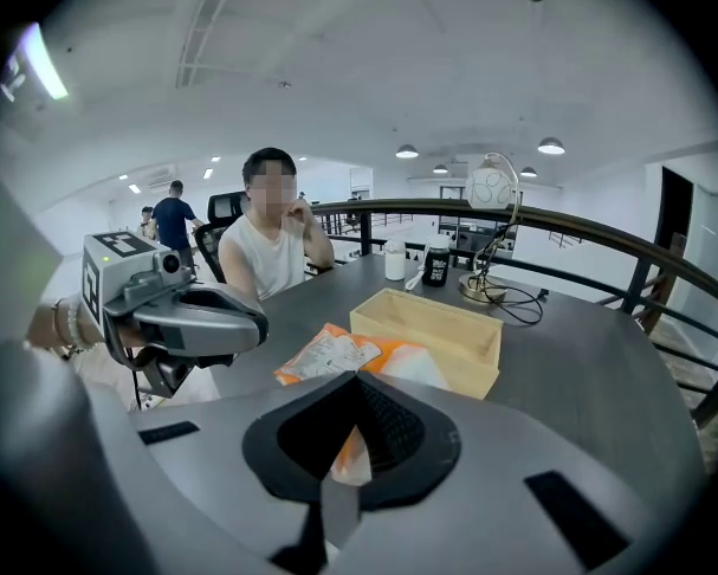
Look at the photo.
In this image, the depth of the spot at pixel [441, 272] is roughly 0.517 meters.
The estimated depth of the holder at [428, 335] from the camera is 0.334 meters.
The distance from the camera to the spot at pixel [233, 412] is 0.050 meters.
